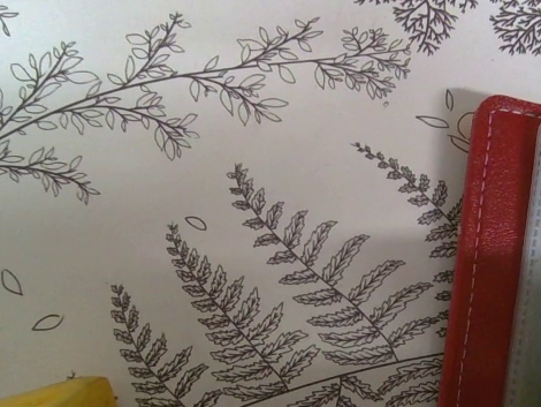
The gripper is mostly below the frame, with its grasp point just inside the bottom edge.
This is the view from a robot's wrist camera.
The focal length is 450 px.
For the next grasp on the wallet, shift left or shift right? -> right
